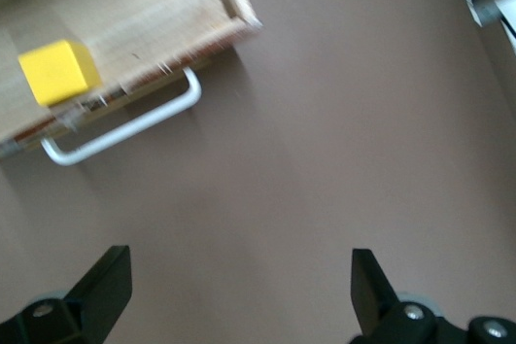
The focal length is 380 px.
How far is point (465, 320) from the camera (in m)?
0.590
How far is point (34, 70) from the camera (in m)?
0.345
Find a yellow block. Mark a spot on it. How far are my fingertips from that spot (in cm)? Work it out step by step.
Where the fingertips would meet: pixel (244, 258), depth ≈ 16.4 cm
Yellow block: pixel (58, 70), depth ≈ 34.9 cm
Ahead = object depth - fingertip depth = 34.9 - 16.4 = 18.5 cm
Right of the fingertips ≈ -18.6 cm
Down from the fingertips ≈ -10.7 cm
Total distance = √(ahead² + right² + down²) = √(18.5² + (-18.6)² + (-10.7)²) = 28.3 cm
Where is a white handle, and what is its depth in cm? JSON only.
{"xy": [186, 100], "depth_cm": 38.5}
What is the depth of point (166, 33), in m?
0.405
